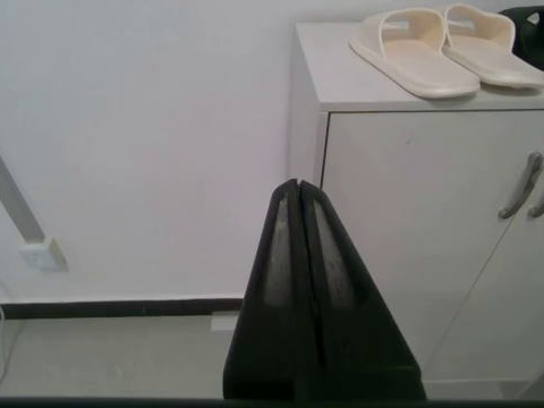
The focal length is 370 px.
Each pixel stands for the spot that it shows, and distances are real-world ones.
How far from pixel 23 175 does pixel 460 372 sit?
100.5 centimetres

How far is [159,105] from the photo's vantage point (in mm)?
670

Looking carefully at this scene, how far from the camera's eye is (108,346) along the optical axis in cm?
97.9

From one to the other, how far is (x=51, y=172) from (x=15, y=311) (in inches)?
20.27

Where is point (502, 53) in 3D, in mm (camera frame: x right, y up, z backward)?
(256, 167, -410)

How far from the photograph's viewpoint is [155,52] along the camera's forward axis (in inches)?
24.25

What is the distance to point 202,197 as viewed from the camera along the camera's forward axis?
799 mm

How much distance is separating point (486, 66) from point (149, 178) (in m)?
0.618

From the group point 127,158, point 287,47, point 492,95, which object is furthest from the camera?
point 127,158

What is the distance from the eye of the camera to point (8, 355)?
3.129 feet

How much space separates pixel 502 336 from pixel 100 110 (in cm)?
84.6

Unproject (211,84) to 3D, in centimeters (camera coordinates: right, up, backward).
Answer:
(-10.9, 21.2, -65.4)

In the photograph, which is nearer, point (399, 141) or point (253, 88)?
point (399, 141)

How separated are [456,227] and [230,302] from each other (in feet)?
2.273

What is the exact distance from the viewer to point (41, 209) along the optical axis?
797 mm

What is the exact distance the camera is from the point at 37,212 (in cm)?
80.3

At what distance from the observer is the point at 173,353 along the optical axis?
3.197 ft

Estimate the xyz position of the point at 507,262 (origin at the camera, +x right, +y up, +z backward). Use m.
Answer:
(0.342, -0.085, -0.535)

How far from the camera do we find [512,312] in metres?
0.623

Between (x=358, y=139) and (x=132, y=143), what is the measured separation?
0.489 meters

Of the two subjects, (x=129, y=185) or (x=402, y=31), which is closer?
(x=402, y=31)

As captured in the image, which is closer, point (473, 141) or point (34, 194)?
point (473, 141)

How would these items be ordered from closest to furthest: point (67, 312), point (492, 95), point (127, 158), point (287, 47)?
point (492, 95), point (287, 47), point (127, 158), point (67, 312)
